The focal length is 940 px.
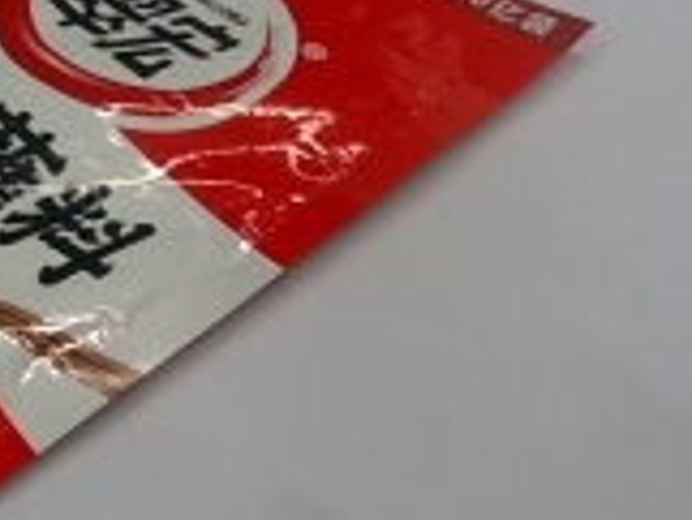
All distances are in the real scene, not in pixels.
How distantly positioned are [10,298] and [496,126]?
114mm

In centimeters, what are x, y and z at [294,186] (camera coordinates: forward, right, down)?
(19.6, -1.1, -1.5)

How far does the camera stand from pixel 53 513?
0.504 ft

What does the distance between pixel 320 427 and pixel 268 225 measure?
0.044 m

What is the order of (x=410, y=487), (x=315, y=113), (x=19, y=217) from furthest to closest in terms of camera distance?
(x=315, y=113) → (x=19, y=217) → (x=410, y=487)

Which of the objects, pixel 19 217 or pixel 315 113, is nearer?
pixel 19 217

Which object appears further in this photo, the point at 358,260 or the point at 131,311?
the point at 358,260

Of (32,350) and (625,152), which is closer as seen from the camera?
(32,350)

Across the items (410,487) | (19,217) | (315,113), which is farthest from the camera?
(315,113)

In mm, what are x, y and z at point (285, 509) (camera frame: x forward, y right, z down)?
(157, -10, 43)

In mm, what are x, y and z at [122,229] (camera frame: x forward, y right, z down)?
(185, -45, -6)

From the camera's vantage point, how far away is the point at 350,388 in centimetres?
17.3

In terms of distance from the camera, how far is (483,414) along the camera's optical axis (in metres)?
0.171

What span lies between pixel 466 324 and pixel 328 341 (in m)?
0.027

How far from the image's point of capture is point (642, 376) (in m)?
0.179

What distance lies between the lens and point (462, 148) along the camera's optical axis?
8.41 inches

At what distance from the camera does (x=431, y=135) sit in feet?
0.687

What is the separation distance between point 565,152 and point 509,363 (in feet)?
0.192

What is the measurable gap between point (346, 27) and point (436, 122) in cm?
3.6

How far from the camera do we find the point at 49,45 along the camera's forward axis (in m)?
0.218

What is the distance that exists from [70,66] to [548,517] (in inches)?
5.56

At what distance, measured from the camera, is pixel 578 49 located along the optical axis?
236 mm

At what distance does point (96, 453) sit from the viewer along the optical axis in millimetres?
162
